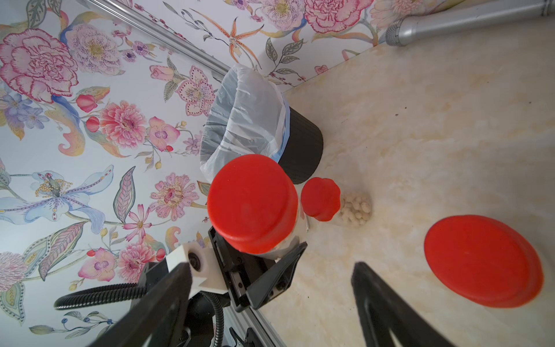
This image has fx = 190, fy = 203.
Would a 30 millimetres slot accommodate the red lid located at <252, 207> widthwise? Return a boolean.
False
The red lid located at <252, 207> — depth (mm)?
Around 131 millimetres
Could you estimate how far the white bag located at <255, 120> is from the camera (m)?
Around 0.37 metres
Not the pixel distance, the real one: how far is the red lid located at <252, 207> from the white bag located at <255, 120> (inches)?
Around 10 inches
